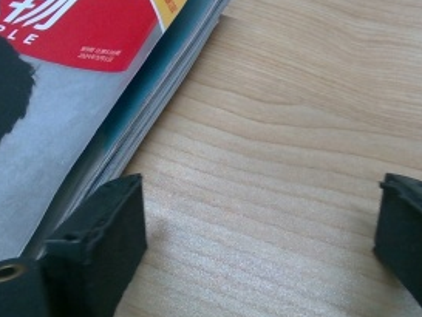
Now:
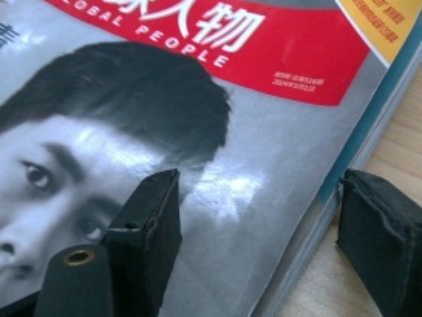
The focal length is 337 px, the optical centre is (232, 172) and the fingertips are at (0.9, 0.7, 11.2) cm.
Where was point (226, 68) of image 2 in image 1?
[35, 45]
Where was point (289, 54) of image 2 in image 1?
[97, 30]
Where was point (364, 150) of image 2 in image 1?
[152, 106]
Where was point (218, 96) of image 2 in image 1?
[24, 72]
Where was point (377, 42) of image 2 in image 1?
[164, 14]
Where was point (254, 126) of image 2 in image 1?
[55, 96]
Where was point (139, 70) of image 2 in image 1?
out of view
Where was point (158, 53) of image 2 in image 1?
out of view
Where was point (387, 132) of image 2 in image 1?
[185, 90]
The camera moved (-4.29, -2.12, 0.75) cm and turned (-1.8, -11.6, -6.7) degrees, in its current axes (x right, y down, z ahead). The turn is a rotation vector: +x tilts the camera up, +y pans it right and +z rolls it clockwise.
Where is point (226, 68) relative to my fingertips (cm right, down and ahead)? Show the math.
Match in image 1: (35, 45)
Lens distortion: small
Without the rotation = (35, 45) rotated by (1.8, 11.6, 6.7) degrees = (131, 27)
Parallax in x = 131 - 226 = -95 px
Pixels from centre = 131 - 232 = -101 px
Depth = (focal length · move right - pixels from centre · move ahead) / parallax = (337 · (-4.29) - (-101) · 0.75) / (-95) = (-1445.73 - (-75.75)) / (-95) = -1369.98 / (-95) = 14.4 cm
Right of the camera = (x - centre x) · depth / focal length = (226 - 232) · 14.4 / 337 = -0.3 cm
Down from the camera = (y - centre y) · depth / focal length = (68 - 172) · 14.4 / 337 = -4.4 cm
Offset = (right, down, depth) - fingertips = (-0.3, -4.4, 14.4) - (0.9, 0.7, 11.2) = (-1.2, -5.1, 3.2) cm
Between the fingers? no
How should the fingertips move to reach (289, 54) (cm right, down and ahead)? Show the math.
Match in image 1: (97, 30)
Lens distortion: small
Without the rotation = (97, 30) rotated by (1.8, 11.6, 6.7) degrees = (187, 15)
Parallax in x = 187 - 289 = -102 px
Pixels from centre = 187 - 232 = -45 px
Depth = (focal length · move right - pixels from centre · move ahead) / parallax = (337 · (-4.29) - (-45) · 0.75) / (-102) = (-1445.73 - (-33.75)) / (-102) = -1411.98 / (-102) = 13.8 cm
Right of the camera = (x - centre x) · depth / focal length = (289 - 232) · 13.8 / 337 = 2.3 cm
Down from the camera = (y - centre y) · depth / focal length = (54 - 172) · 13.8 / 337 = -4.8 cm
Offset = (right, down, depth) - fingertips = (2.3, -4.8, 13.8) - (0.9, 0.7, 11.2) = (1.4, -5.5, 2.6) cm
Between the fingers? no
